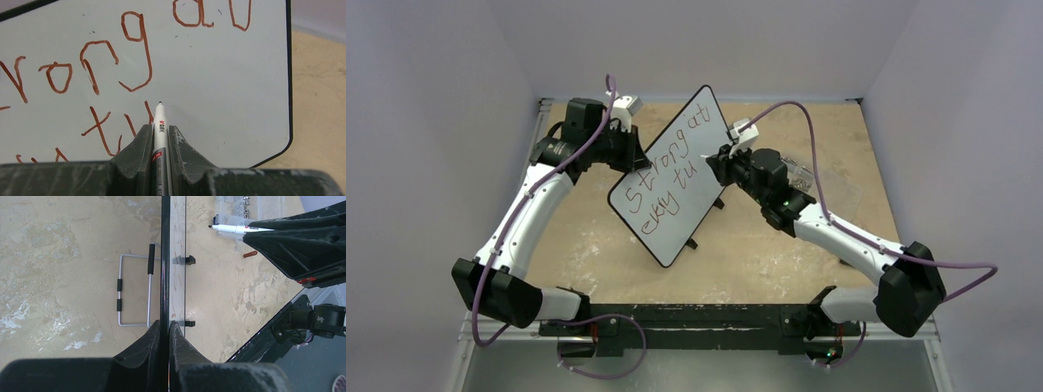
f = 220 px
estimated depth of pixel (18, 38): 16.1 cm
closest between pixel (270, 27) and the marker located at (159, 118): the marker located at (159, 118)
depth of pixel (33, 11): 15.7 cm
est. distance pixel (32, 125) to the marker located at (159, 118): 12.6 cm
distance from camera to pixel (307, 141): 35.3 cm
